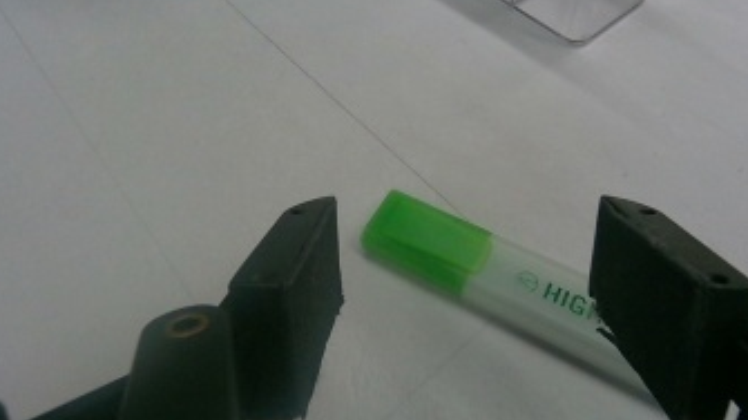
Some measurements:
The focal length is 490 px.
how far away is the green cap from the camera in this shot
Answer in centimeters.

16 cm

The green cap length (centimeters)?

4 cm

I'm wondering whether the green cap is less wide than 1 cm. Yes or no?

no

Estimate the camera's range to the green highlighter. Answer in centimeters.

15 cm

